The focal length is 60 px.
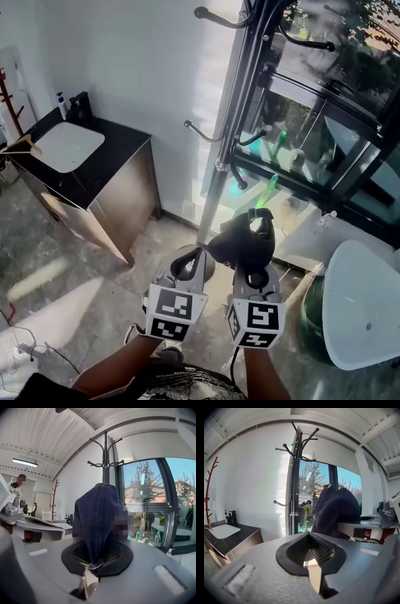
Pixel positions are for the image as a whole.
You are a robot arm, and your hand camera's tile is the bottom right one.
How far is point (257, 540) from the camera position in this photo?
1.580ft

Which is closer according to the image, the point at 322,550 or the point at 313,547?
the point at 322,550

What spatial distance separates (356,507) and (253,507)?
2.604 ft

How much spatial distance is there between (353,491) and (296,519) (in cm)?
136.5

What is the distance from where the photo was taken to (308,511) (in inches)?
40.05

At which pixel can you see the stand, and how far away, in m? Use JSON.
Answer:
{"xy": [295, 485], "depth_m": 0.333}

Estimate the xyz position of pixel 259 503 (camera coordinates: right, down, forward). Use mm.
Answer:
(-456, -29, 549)

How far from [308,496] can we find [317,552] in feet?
2.751

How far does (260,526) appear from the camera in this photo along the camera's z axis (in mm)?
560

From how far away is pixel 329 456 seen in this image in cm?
76.0

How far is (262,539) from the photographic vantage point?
572mm

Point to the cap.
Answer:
(335, 512)

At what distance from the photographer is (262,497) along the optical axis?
0.550 meters

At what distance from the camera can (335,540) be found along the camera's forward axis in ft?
0.226

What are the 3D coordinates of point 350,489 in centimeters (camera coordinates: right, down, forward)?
(101.8, -35.2, 94.6)

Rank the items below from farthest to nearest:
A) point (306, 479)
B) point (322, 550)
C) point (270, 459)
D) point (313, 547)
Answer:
point (306, 479)
point (270, 459)
point (313, 547)
point (322, 550)

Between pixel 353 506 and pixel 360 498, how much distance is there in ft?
5.386

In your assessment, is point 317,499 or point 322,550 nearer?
point 322,550

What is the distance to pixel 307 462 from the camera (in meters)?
0.856
